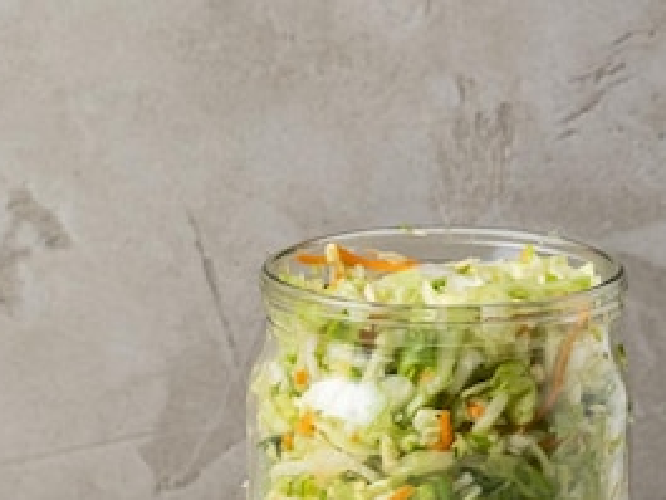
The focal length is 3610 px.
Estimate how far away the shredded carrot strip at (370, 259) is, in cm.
91.3
